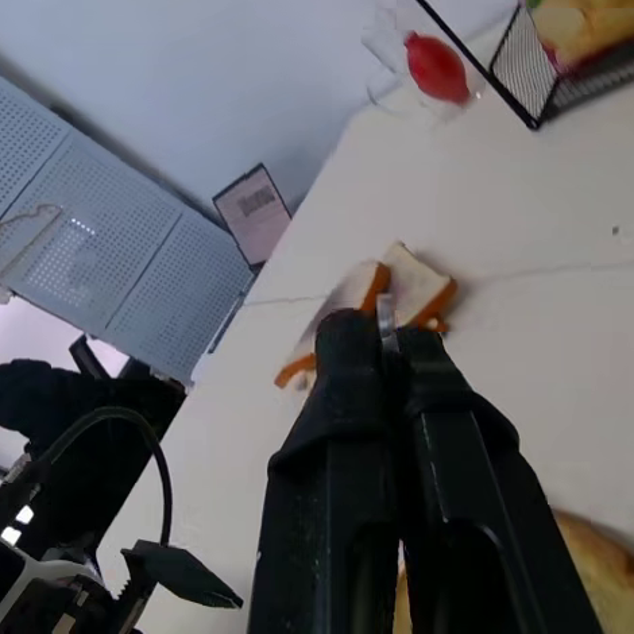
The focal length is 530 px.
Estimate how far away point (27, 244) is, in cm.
153.8
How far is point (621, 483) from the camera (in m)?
0.230
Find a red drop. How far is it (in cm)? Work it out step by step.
Position in the image: (435, 64)
Edge pixels: (430, 37), (443, 100)
Size in the image = √((443 - 430)² + (100 - 37)²) = 64 px
Real size ≈ 6.5 cm
Depth = focal length · real size / size in the image = 530 · 6.5 / 64 = 53.8 cm
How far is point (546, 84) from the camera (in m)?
0.472
